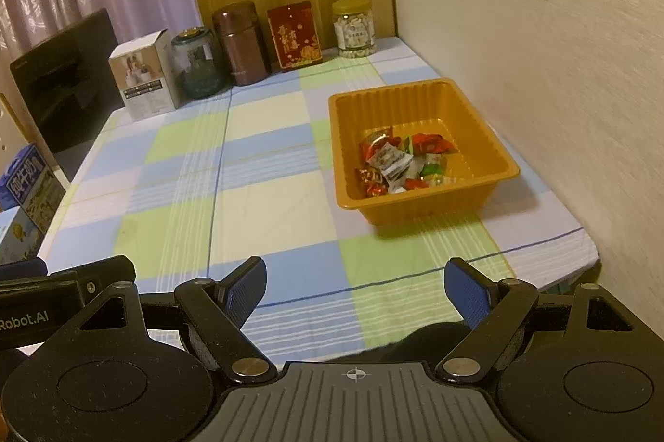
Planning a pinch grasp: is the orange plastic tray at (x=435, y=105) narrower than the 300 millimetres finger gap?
Yep

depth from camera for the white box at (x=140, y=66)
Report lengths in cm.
71.2

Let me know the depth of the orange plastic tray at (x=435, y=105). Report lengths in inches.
23.6

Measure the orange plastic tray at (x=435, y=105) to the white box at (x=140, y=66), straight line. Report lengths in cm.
66.2

